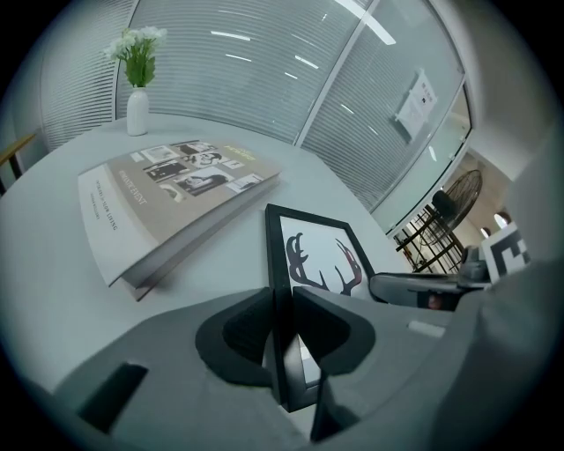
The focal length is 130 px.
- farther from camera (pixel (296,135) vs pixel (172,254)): Pixel (296,135).
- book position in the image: (167,198)
